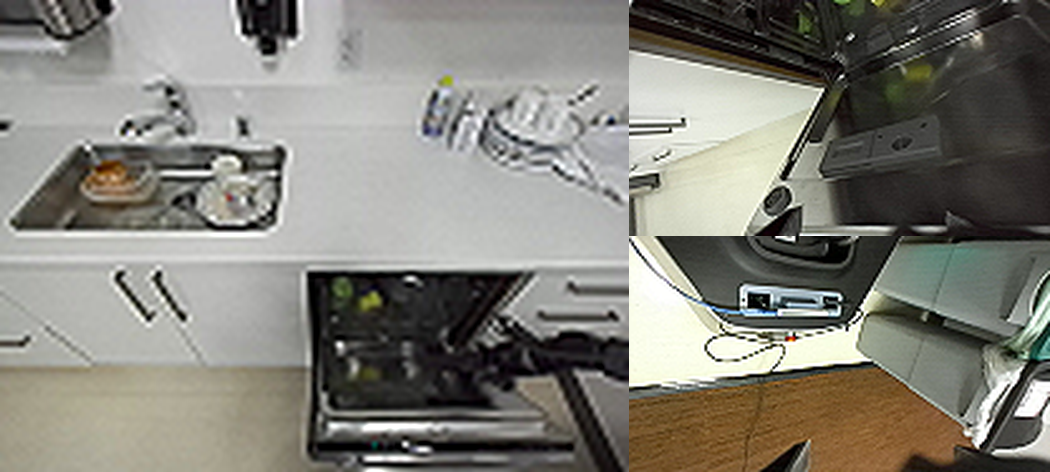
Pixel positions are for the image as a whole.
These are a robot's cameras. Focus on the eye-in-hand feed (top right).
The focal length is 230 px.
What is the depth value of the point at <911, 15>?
67.2 cm
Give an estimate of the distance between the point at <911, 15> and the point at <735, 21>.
48.3 cm
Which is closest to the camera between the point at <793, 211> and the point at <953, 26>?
the point at <793, 211>
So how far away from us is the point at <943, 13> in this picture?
62.2 cm
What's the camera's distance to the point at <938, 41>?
56.7 cm
